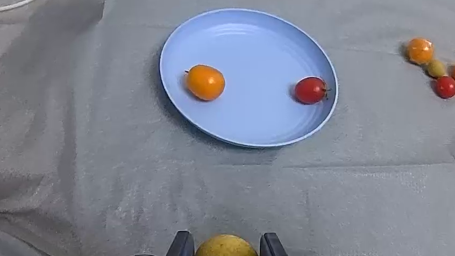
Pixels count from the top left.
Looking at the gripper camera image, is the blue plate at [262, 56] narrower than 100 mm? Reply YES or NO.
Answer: NO.
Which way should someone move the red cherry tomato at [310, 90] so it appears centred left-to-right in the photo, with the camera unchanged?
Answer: left
